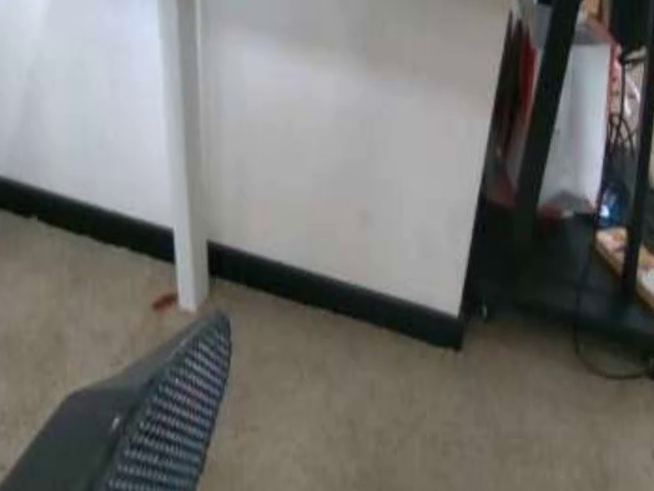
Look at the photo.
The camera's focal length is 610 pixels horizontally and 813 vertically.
Q: Pixel x=164, y=244 — depth, in millimetres?
A: Pixel x=164, y=244 has a depth from the camera of 1098mm.
Q: Say the depth of pixel x=600, y=344. [millimetres]
A: Pixel x=600, y=344 sits 1040mm from the camera.
Q: Is the separation between pixel x=561, y=312 and the camera under 500mm?
A: No.
